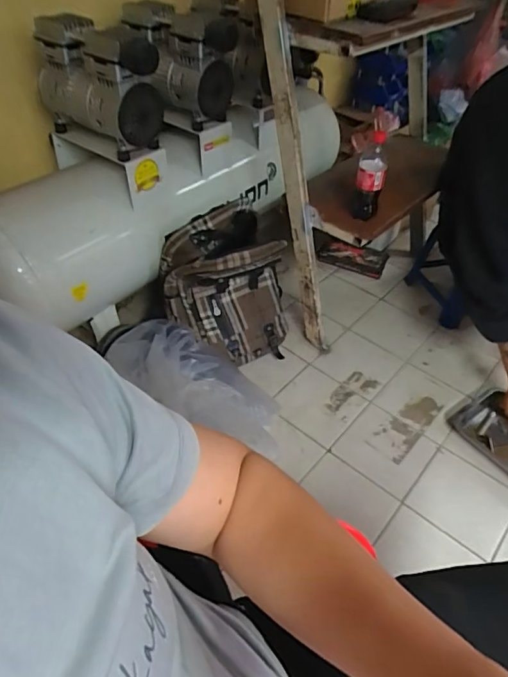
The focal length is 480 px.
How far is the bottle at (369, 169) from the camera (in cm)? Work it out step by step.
Opposite edges: (379, 129), (362, 220)
Actual size ≈ 20.8 cm
Apparent size = √((379 − 362)² + (220 − 129)²) = 93 px
Distance from the camera = focal length × actual size / apparent size = 480 × 20.8 / 93 = 107.4 cm
